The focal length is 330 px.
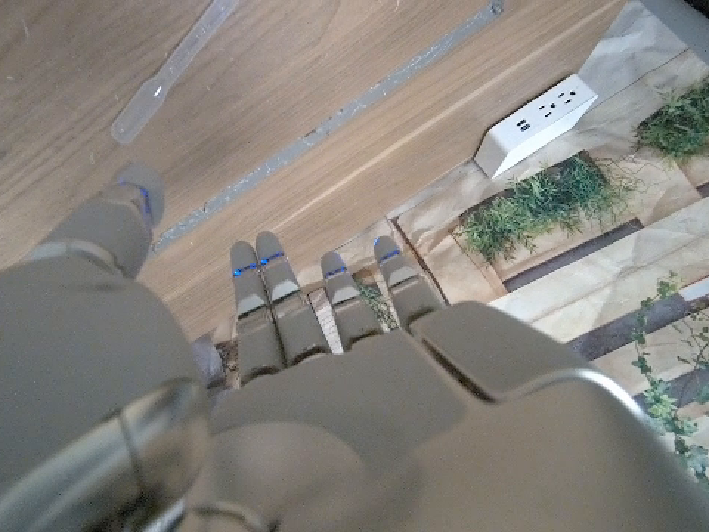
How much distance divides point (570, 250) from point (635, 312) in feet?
0.33

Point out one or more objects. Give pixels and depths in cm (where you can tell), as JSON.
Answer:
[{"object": "clear plastic pipette", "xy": [172, 74]}, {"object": "white power strip", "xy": [535, 121], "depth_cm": 50.0}]

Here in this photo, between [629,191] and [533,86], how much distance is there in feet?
0.65

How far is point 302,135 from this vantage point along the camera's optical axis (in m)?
0.28

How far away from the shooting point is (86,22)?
13.6cm

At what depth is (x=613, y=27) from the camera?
0.58 metres

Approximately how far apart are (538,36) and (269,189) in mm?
318

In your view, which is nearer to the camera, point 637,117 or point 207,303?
point 207,303

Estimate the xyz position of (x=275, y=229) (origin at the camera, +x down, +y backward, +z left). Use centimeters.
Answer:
(-3.9, -38.3, 9.6)

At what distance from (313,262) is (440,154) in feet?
0.77

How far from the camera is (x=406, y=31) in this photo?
263 mm

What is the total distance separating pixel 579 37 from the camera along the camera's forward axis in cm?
44.3

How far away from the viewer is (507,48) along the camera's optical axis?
0.36 meters

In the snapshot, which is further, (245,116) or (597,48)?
(597,48)

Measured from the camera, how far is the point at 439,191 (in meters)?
0.56

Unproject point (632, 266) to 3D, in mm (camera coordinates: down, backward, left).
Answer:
(2, -504, -363)

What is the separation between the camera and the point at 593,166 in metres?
0.55

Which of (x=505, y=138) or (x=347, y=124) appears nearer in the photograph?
(x=347, y=124)
